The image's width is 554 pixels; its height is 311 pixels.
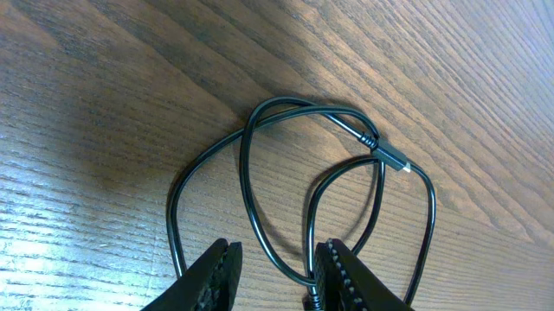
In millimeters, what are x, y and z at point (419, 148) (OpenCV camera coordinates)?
(100, -5, 199)

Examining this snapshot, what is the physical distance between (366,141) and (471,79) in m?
0.129

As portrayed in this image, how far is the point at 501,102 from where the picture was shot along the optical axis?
0.247m

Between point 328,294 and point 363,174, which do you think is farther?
point 363,174

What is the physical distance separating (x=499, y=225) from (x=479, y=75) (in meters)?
0.153

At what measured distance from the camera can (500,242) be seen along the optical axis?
281 mm

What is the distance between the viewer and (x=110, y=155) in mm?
109

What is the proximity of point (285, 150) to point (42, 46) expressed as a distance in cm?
10.5

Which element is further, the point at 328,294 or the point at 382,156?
the point at 382,156

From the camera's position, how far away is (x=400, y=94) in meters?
0.183

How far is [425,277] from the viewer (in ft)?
0.736

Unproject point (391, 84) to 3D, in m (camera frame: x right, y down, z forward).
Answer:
(0.071, -0.046, 0.178)

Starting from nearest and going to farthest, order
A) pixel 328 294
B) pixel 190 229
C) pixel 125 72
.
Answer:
pixel 328 294 → pixel 125 72 → pixel 190 229

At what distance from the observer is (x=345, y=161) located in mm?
168

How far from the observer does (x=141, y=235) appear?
0.119 metres

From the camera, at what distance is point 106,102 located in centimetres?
10.6

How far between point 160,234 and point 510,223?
1.094ft

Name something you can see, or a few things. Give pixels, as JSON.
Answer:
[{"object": "black cable", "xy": [243, 164]}]
